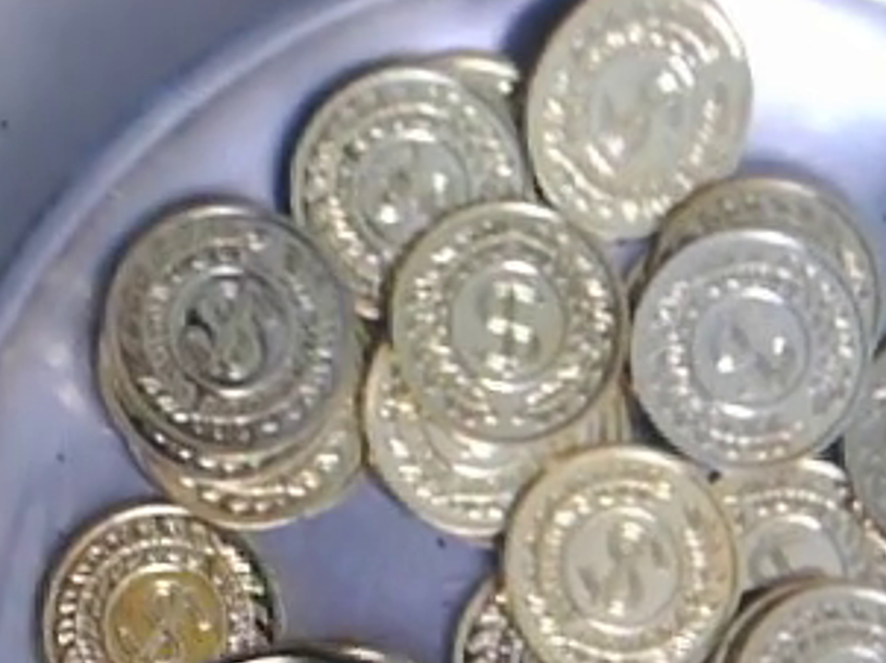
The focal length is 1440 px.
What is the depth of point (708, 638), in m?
0.209
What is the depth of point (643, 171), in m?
0.206
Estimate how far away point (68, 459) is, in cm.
19.9
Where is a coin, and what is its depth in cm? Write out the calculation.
Location: (638, 92)
Edges: (536, 173), (732, 29)
Span in the image = √((732 - 536)² + (173 - 29)²) = 243 px
Real span ≈ 3.3 cm
Depth = focal length × real span / span in the image = 1440 × 3.3 / 243 = 19.6 cm
